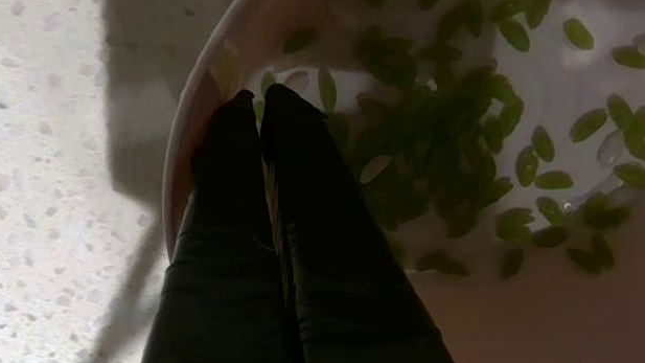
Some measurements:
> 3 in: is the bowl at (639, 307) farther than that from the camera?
yes
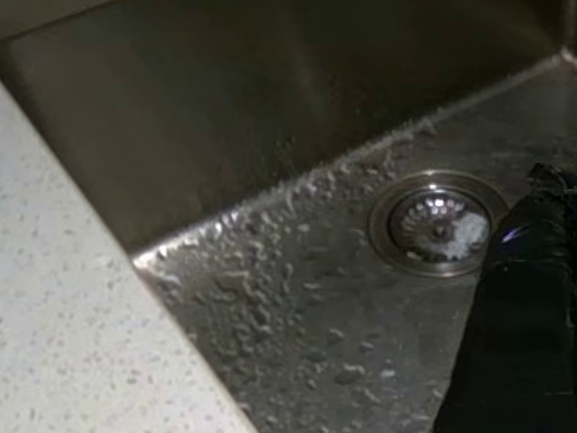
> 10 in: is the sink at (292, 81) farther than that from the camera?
yes
